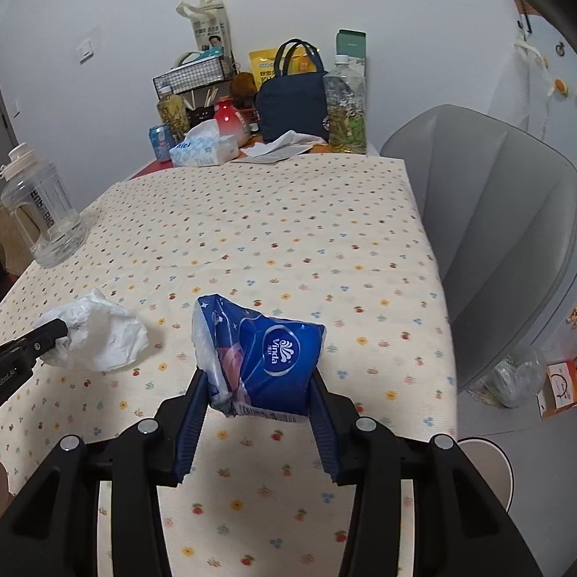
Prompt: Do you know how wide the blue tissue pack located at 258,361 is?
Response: Approx. 5.3 centimetres.

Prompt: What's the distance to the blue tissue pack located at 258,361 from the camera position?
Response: Approx. 11.6 centimetres.

